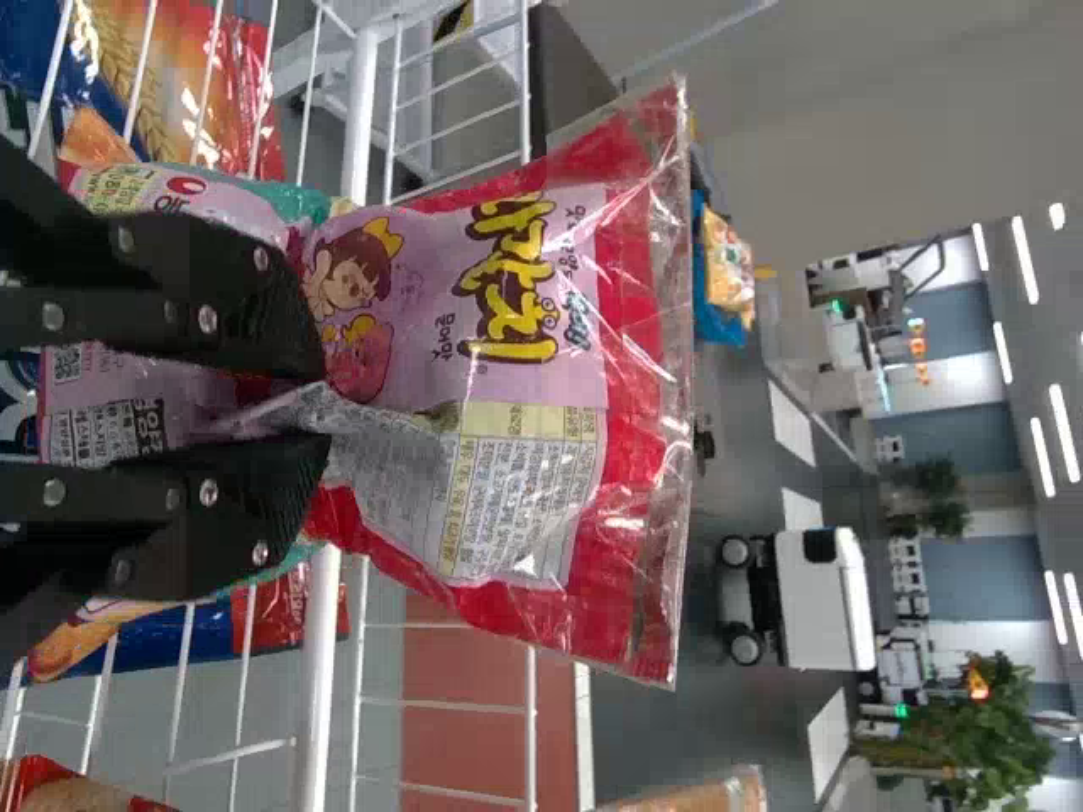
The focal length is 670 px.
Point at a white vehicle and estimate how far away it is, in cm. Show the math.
Location: (791, 584)
Endpoints: (793, 531), (797, 666)
Apparent size = √((797 - 793)² + (666 - 531)²) = 135 px
Actual size ≈ 69.2 cm
Distance from the camera = focal length × actual size / apparent size = 670 × 69.2 / 135 = 343.4 cm
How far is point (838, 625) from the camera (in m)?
3.317
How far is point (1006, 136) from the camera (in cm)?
135.7
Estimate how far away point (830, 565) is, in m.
3.373
